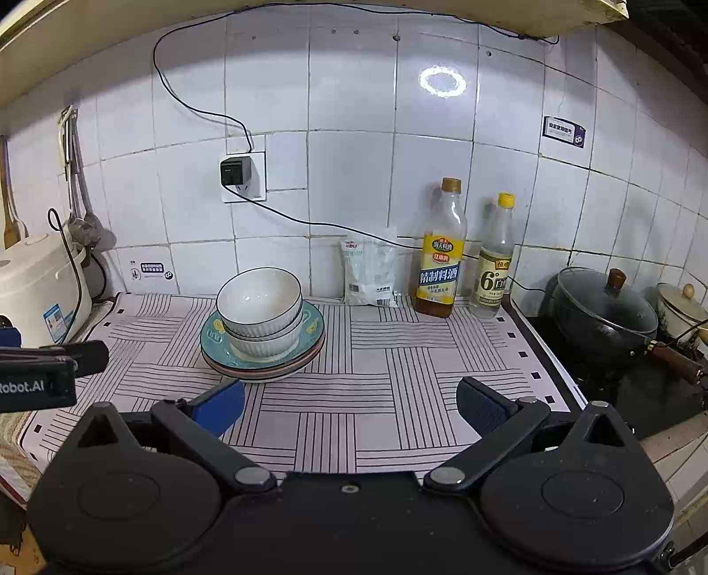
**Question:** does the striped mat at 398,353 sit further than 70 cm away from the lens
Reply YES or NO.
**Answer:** NO

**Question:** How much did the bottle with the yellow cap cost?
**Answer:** I can't tell its price from the photo.

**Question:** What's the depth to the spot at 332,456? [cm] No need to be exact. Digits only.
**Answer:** 37

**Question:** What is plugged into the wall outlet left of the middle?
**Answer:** A black power adapter

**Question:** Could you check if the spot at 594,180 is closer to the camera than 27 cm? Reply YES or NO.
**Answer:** NO

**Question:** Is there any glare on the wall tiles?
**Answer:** Yes, a bright ring-shaped reflection shows on the tiles at the upper right.

